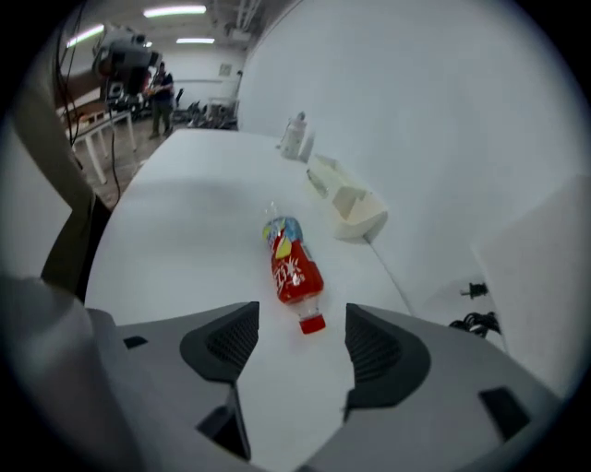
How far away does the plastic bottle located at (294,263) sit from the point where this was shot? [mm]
177 mm
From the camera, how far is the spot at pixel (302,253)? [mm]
187 mm
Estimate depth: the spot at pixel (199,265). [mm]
176 mm
